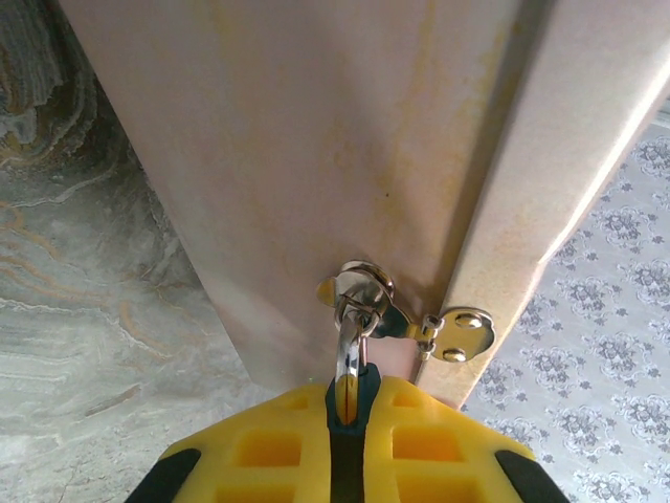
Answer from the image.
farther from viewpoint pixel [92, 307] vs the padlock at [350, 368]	pixel [92, 307]
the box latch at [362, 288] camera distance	8.6 centimeters
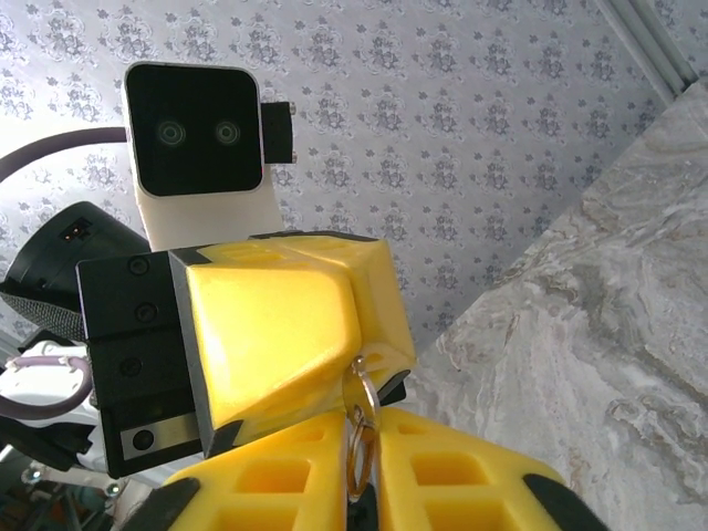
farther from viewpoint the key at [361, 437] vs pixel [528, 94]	pixel [528, 94]
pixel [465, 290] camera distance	75.5 centimeters
